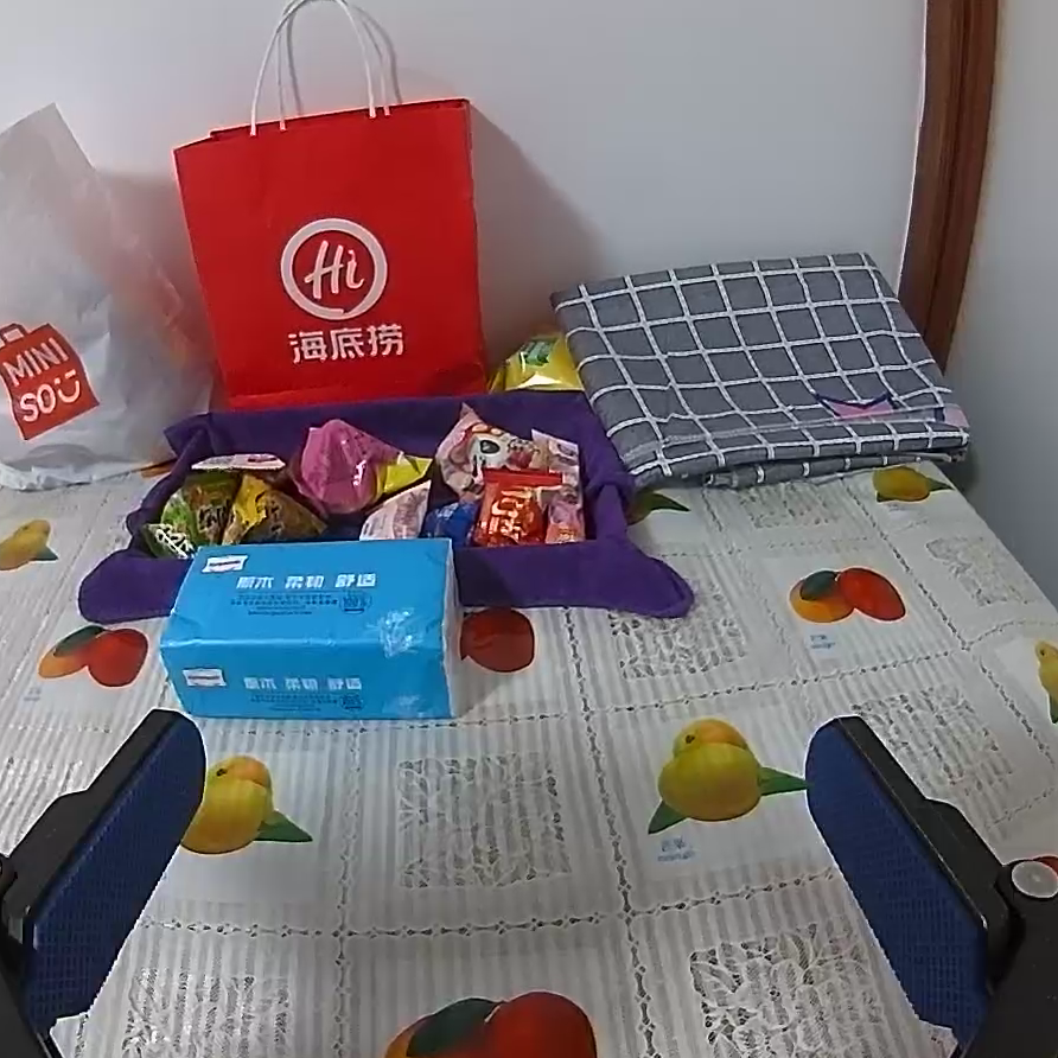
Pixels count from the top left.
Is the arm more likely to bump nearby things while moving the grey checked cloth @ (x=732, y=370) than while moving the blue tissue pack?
yes
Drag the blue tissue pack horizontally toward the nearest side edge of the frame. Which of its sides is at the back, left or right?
right
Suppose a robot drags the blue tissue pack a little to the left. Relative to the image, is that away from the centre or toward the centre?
away from the centre
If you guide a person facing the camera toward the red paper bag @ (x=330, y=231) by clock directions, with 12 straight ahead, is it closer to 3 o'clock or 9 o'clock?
3 o'clock
